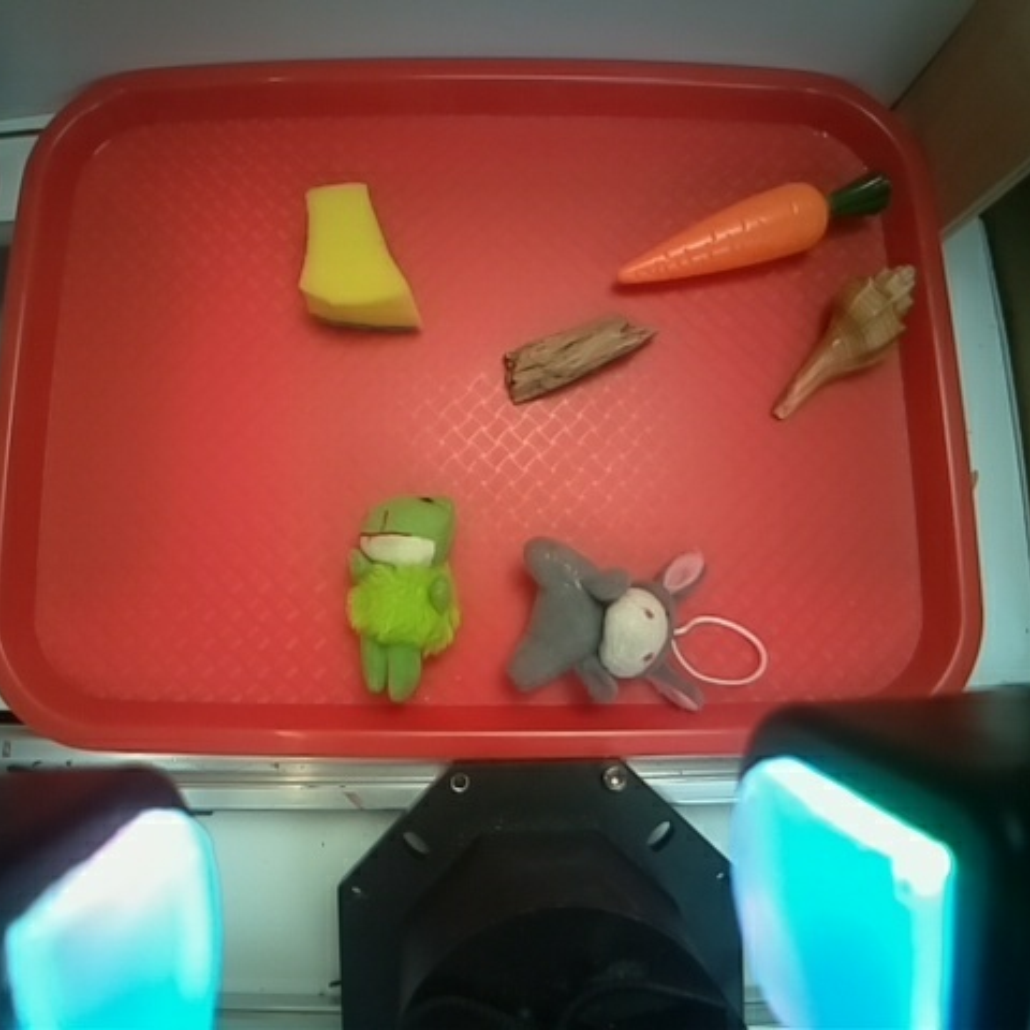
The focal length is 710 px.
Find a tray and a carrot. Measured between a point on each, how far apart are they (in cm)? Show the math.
Tray: pixel (65, 646), depth ≈ 28.7 cm
Carrot: pixel (732, 232), depth ≈ 29.4 cm
Offset in the image plane ≈ 32.9 cm
Depth offset = 29.4 - 28.7 = 0.7 cm
Straight-line distance = √(offset in the image plane² + depth offset²) = √(32.9² + 0.7²) = 32.9 cm
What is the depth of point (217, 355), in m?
0.301
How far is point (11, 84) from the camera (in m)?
0.305
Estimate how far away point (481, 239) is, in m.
0.308
